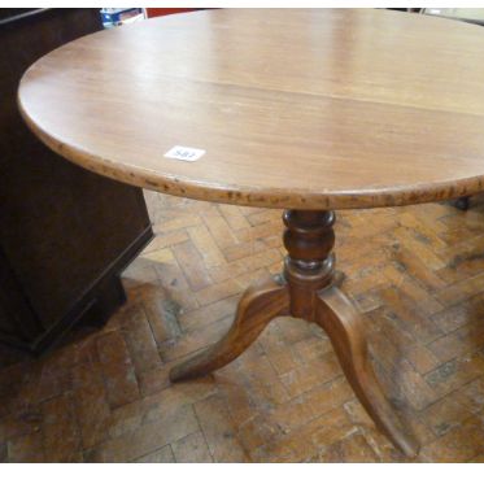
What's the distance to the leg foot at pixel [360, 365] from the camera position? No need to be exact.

~1199 millimeters

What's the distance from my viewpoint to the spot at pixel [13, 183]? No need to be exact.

~1162 millimeters

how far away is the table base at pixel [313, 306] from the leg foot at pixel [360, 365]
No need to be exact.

~141 millimeters

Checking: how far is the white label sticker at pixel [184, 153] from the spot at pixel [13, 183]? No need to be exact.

~519 millimeters

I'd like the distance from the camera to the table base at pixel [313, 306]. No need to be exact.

~1196 millimeters

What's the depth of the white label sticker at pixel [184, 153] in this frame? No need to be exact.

~806 millimeters

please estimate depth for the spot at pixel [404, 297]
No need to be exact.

~1567 millimeters

